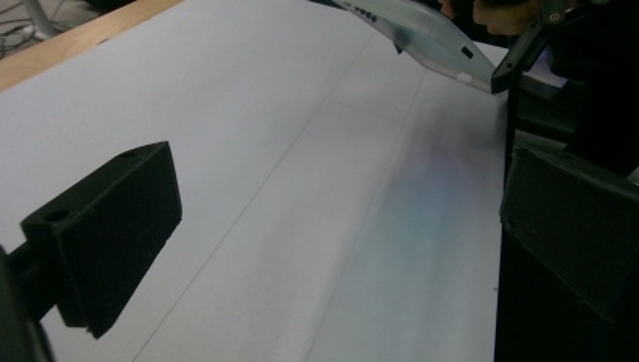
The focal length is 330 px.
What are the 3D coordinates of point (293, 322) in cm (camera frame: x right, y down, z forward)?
(-1.7, 9.2, 21.2)

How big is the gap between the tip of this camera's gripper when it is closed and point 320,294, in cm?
14.5

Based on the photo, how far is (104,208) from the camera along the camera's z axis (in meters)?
0.062

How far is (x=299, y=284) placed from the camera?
0.754ft

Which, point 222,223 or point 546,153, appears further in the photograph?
point 222,223

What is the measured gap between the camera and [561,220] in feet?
0.233

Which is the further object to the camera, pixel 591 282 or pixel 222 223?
pixel 222 223

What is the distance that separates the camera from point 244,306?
0.710 ft

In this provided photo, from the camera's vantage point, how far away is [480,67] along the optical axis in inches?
7.14

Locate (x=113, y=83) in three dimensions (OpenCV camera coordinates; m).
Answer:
(-0.230, -0.109, 0.362)

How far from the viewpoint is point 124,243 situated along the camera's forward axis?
6.8 centimetres

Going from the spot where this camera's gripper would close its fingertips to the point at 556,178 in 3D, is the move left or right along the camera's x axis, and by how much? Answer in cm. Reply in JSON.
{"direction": "right", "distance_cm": 4.7}

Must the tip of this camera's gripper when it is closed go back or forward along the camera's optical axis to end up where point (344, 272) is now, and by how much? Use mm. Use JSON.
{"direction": "forward", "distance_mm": 131}

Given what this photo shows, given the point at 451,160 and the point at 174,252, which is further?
the point at 451,160

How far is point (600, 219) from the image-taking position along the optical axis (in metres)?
0.063

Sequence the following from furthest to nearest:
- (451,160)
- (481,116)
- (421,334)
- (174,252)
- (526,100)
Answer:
(526,100) > (481,116) > (451,160) > (174,252) > (421,334)

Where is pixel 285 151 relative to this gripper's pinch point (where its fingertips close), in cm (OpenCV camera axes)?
(-3.7, -2.4, 20.7)

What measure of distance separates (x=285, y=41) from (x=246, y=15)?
0.095 m

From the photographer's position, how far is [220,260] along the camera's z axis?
0.237 m

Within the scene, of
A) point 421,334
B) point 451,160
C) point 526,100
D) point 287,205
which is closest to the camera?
point 421,334

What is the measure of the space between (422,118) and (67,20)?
194.2cm

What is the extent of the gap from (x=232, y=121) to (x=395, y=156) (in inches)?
6.66

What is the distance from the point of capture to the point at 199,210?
0.263 metres

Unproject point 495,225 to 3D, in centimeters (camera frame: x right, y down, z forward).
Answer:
(15.0, 3.8, 27.8)

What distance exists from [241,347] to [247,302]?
2.8 cm

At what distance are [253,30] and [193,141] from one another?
0.776 ft
